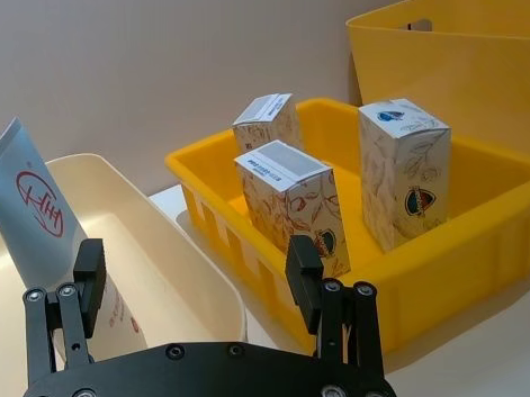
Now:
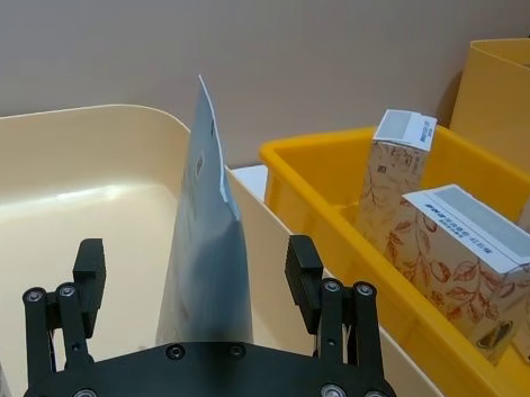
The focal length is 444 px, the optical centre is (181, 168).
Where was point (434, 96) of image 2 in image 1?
[339, 73]
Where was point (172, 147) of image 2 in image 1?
[104, 180]
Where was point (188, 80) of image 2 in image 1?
[108, 125]
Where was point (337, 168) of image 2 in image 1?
hidden
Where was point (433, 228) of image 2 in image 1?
[252, 176]
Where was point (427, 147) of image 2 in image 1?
[270, 118]
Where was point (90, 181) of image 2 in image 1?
hidden
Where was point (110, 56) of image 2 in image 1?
[38, 125]
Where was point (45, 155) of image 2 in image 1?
hidden
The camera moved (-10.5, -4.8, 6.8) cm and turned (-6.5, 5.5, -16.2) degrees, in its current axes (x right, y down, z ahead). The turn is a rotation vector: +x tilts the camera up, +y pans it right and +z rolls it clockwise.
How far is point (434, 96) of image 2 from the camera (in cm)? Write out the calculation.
Match in image 1: (339, 73)
Lens distortion: small
Without the rotation = (339, 73) rotated by (6.5, -5.5, 16.2) degrees = (323, 66)
Shift in x = 323 − 434 = -111 px
Pixels from centre = 323 − 181 = 142 px
Depth = (focal length × move right − pixels from centre × move ahead) ÷ shift = (444 × (-10.5) − 142 × 6.8) ÷ (-111) = (-4662 − 965.6) ÷ (-111) = -5627.6 ÷ (-111) = 50.7 cm
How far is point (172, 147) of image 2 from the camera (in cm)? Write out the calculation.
Match in image 1: (104, 180)
Lens distortion: small
Without the rotation = (104, 180) rotated by (6.5, -5.5, 16.2) degrees = (66, 101)
Shift in x = 66 − 172 = -106 px
Pixels from centre = 66 − 181 = -115 px
Depth = (focal length × move right − pixels from centre × move ahead) ÷ shift = (444 × (-10.5) − (-115) × 6.8) ÷ (-106) = (-4662 − (-782)) ÷ (-106) = -3880 ÷ (-106) = 36.6 cm
